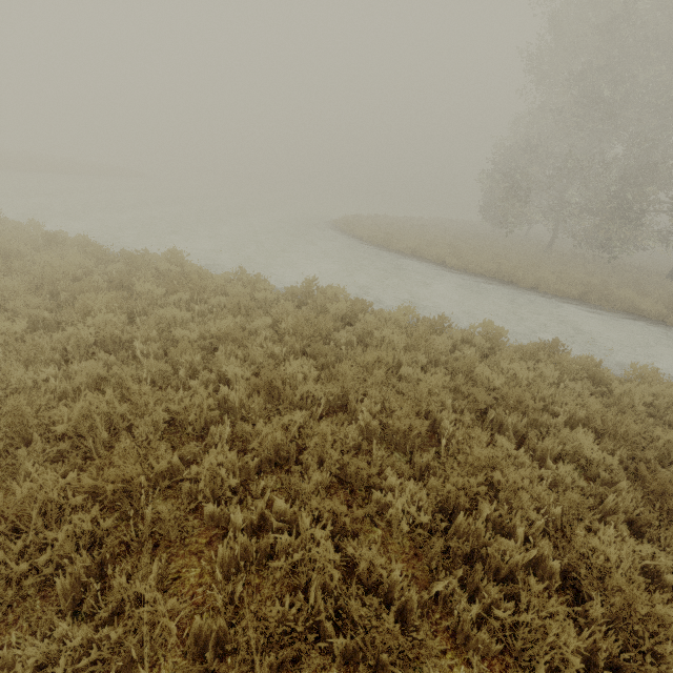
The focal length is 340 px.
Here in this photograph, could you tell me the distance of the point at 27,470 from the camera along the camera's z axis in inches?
125

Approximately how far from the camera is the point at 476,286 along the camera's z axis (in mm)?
13938

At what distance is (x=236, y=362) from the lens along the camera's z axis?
5.18 metres

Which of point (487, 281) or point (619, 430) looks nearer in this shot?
point (619, 430)

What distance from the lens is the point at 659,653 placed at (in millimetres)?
2520

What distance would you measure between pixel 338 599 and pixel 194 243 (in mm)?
14865

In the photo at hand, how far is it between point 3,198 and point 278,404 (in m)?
23.4

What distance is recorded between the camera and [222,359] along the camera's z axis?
201 inches

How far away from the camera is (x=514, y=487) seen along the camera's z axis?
11.7 feet

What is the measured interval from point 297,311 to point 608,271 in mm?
18223

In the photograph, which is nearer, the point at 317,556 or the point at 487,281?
the point at 317,556

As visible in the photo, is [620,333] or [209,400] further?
[620,333]

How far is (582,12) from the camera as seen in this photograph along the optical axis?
18.6m

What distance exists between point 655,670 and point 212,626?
2999mm

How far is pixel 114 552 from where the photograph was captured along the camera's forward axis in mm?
2686

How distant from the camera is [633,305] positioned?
518 inches

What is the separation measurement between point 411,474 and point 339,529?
117 cm

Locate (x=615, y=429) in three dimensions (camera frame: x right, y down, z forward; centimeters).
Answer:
(406, 135, 490)

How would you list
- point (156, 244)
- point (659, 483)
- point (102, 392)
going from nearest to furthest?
point (659, 483) → point (102, 392) → point (156, 244)

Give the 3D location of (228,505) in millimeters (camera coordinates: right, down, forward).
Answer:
(-1001, 1567, 3125)

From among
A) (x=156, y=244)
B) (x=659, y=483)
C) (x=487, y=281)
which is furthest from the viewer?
(x=487, y=281)

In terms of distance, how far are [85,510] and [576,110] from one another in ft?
88.2
